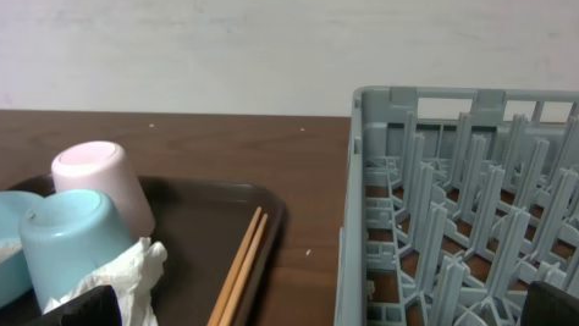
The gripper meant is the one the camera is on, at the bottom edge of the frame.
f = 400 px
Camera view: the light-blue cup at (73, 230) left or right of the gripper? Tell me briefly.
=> Hmm, left.
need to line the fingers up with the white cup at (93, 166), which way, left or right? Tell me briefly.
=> Left.
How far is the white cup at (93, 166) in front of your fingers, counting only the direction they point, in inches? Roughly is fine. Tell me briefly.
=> Close to 8 in.
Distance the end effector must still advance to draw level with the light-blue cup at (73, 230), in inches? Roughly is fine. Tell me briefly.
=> Looks like 5 in.
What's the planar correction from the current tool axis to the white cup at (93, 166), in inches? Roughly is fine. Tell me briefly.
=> It's 7 in left and 2 in down.
